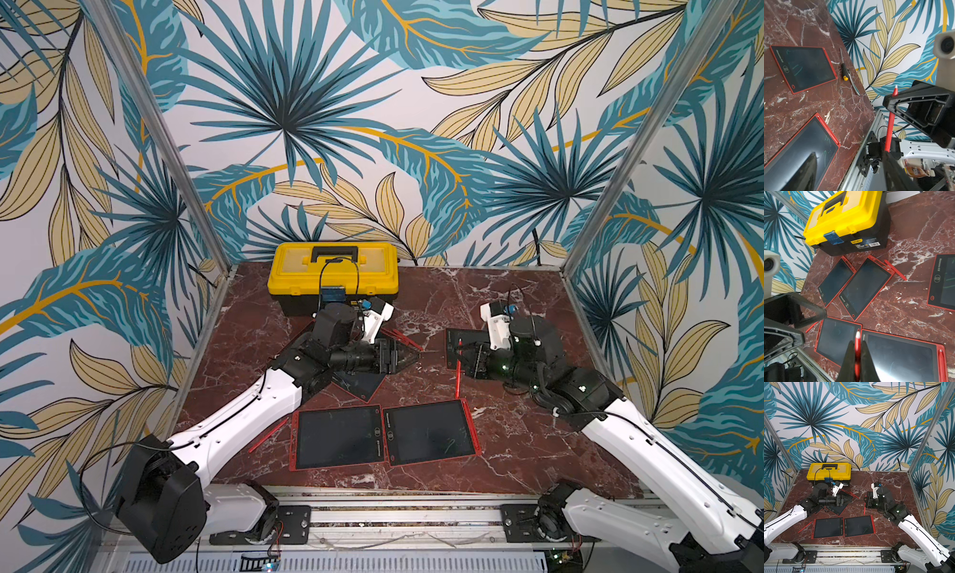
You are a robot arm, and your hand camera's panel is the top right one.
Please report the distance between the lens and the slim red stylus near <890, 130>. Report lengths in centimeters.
17.7 centimeters, roughly.
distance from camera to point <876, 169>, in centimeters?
Point <876, 169> sits about 52.7 centimeters away.
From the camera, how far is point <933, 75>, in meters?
That's 0.582 meters.
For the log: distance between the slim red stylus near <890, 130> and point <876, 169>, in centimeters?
I'd say 44.9 centimeters.
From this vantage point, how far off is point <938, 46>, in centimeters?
It's roughly 16.6 centimeters from the lens.
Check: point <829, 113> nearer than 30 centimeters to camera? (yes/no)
No
